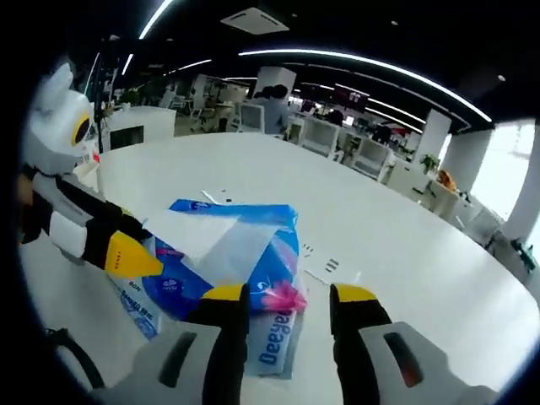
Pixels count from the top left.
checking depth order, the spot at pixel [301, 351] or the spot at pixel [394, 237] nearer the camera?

the spot at pixel [301, 351]

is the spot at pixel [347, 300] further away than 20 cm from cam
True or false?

false

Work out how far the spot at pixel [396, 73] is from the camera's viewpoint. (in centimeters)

161.9 cm

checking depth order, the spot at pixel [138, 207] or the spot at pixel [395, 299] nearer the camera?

the spot at pixel [395, 299]

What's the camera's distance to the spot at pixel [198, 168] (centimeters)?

32.7 cm

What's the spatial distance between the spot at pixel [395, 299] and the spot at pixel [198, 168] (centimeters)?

39.1 cm

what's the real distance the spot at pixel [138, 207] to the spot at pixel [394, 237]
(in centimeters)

45.7 cm

